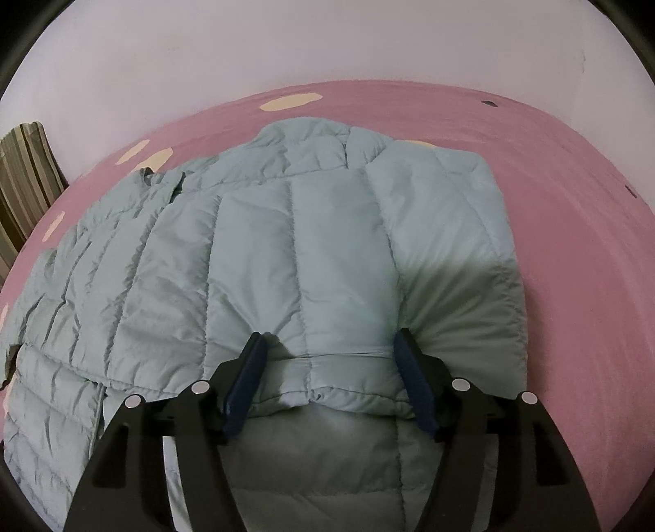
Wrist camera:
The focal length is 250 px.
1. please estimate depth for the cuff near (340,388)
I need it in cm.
The camera is 9.2 cm from the cuff near (340,388).
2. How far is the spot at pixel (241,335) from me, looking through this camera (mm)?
109 mm or so.
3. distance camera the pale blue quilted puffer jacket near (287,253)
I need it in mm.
Somewhere near 136 mm.
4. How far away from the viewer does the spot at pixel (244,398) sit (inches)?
3.0 in from the camera.
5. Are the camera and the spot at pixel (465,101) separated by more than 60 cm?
No.
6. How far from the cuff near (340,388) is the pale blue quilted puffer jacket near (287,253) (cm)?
It comes to 7.6 cm.
